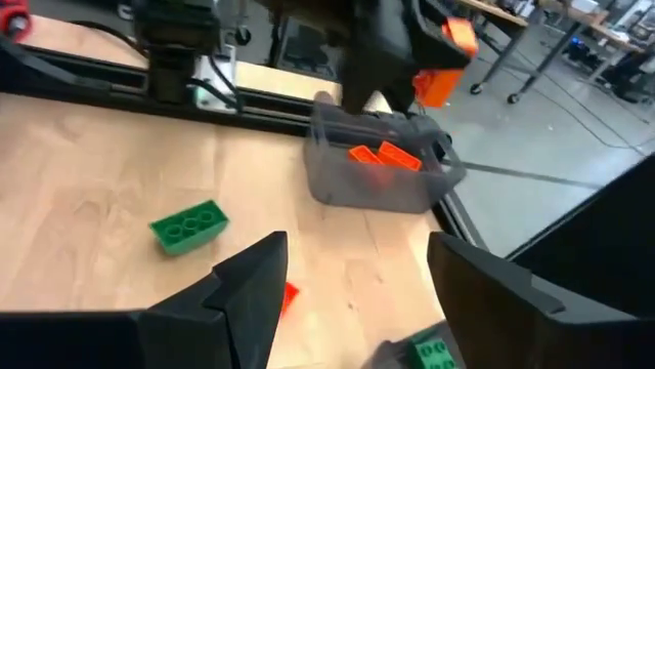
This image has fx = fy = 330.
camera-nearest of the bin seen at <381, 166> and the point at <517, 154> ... the bin seen at <381, 166>
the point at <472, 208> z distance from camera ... 79.5 inches
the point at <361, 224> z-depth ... 16.4 inches
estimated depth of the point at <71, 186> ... 12.4 inches
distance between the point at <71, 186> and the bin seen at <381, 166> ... 12.4 inches
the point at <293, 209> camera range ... 15.5 inches
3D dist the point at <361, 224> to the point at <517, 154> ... 112.8 inches
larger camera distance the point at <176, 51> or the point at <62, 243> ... the point at <176, 51>
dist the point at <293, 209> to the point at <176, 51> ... 8.8 inches
